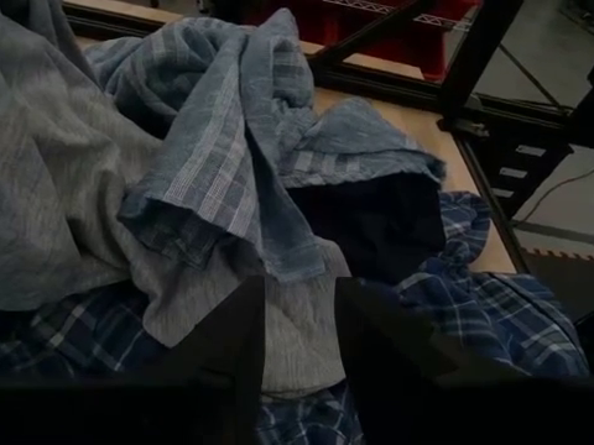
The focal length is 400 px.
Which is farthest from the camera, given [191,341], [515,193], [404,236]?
[515,193]

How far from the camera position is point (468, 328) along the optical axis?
24.1cm

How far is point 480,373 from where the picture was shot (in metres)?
0.060

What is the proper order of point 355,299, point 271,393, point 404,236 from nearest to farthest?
point 355,299
point 271,393
point 404,236

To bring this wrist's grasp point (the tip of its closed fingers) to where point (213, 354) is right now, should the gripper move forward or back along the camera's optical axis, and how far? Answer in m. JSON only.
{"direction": "back", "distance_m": 0.047}

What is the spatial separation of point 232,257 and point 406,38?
1816 mm

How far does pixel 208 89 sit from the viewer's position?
0.732 feet

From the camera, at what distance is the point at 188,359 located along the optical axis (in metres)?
0.061

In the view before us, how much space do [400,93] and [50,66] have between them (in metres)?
0.525

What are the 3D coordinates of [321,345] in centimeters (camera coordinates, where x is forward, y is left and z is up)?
(22.8, -1.3, -7.0)

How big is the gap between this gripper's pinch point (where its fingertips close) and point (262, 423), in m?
0.110

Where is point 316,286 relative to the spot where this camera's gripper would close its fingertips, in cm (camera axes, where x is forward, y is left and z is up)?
(12.8, -0.9, -1.8)

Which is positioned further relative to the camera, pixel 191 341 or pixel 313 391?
pixel 313 391

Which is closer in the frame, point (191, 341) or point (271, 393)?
point (191, 341)

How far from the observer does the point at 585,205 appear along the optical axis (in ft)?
6.940

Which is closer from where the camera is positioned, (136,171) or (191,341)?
(191,341)

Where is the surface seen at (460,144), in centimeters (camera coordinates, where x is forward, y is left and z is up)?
(58.5, -23.0, 11.1)

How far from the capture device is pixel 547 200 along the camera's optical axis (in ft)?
6.806

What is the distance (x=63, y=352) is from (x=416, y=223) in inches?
8.67

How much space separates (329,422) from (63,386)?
189 millimetres

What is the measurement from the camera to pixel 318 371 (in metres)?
0.219

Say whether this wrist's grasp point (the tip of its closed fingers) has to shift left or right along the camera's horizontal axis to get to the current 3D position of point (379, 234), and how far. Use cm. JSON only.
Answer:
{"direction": "right", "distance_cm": 5.0}

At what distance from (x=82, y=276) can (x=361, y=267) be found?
16.3 centimetres

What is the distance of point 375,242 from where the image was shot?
25.8 cm

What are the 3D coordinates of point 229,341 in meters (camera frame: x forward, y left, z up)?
(0.068, 0.012, -0.020)

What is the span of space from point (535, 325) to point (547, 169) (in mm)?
459

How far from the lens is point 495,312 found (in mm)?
341
